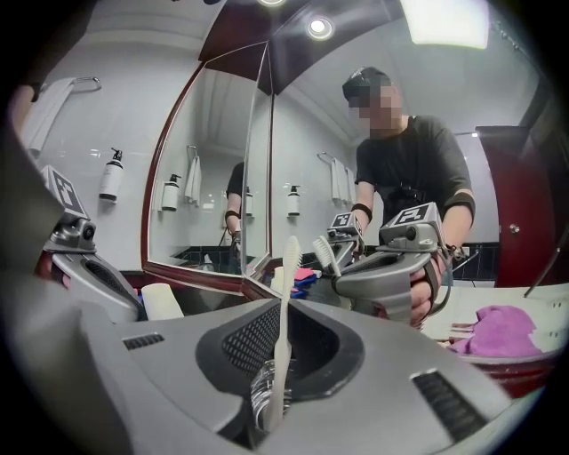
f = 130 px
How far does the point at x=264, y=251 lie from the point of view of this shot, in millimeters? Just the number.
640
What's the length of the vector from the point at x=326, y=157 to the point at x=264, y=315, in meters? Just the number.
1.19
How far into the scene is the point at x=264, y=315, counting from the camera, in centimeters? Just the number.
8
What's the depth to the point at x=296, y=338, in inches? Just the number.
3
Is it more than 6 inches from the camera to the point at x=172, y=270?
yes
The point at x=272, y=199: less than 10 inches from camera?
no
